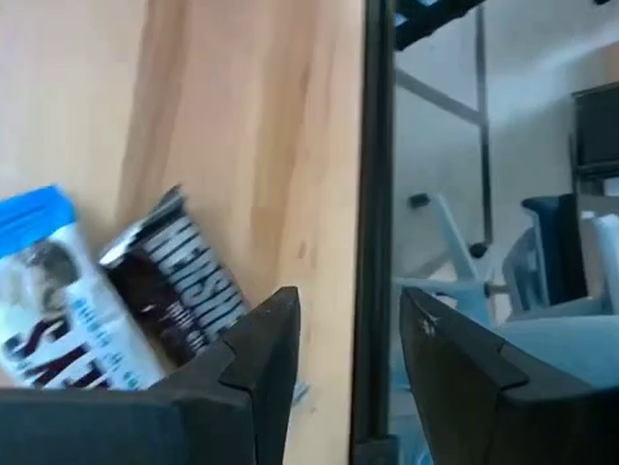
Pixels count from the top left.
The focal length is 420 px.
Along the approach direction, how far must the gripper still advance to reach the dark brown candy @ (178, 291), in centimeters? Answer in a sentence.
Counting only the direction the gripper points, the dark brown candy @ (178, 291) is ahead of the jaw tips by 1.2 centimeters.
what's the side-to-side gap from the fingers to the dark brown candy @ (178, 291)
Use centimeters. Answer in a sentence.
The sideways correction needed to align the end effector with the dark brown candy @ (178, 291) is 5.0 centimeters left.
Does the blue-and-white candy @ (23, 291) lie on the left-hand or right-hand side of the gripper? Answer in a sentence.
Relative to my fingers, the blue-and-white candy @ (23, 291) is on my left.
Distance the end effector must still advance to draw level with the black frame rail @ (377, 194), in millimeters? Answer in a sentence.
Along where the gripper points, the separation between its tips and the black frame rail @ (377, 194) is 92 millimeters.
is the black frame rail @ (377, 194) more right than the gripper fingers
yep
